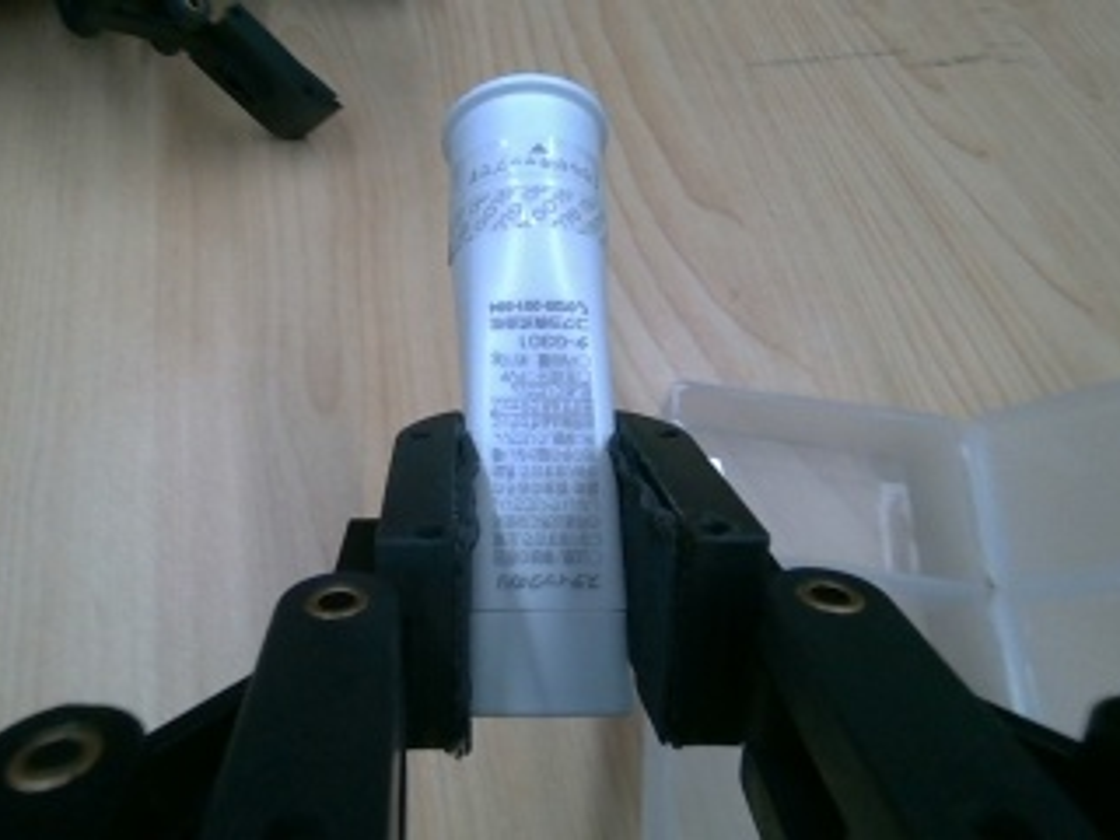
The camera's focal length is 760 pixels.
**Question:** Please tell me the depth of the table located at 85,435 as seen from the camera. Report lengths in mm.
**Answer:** 189mm.

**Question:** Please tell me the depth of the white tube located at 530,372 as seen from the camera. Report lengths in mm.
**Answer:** 95mm.

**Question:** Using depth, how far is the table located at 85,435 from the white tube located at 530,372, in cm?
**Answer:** 14.0cm.

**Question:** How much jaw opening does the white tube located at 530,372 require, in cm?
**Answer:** 1.8cm.

